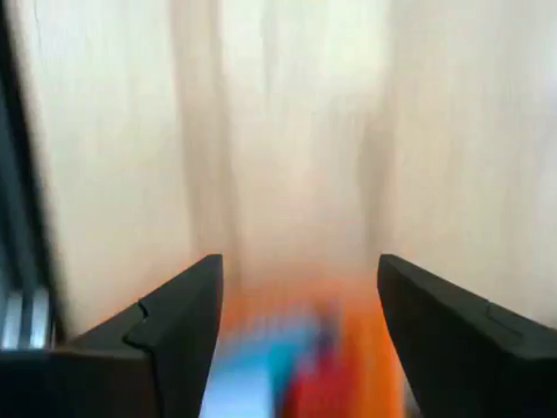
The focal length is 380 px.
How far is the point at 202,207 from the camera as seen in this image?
201 millimetres

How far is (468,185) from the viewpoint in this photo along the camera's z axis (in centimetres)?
23.6

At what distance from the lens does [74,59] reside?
6.70 inches

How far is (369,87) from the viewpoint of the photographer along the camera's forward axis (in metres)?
0.20

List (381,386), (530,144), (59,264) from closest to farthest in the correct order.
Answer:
(59,264)
(381,386)
(530,144)

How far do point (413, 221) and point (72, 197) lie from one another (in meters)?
0.19

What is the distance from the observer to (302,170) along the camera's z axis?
0.21 metres

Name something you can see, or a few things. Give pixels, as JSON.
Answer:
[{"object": "orange bin", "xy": [357, 337]}]

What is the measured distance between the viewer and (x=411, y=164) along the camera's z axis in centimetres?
22.3

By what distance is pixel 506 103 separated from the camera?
0.747ft

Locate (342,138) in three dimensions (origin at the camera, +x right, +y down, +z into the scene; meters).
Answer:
(0.036, -0.039, 0.209)

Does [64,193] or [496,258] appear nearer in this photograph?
[64,193]

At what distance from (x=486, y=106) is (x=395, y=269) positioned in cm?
17.9

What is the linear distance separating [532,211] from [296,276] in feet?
0.55

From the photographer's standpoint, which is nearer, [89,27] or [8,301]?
[89,27]

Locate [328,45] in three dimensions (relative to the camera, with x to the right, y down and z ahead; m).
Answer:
(0.026, -0.085, 0.195)

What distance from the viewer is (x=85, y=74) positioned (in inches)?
6.80
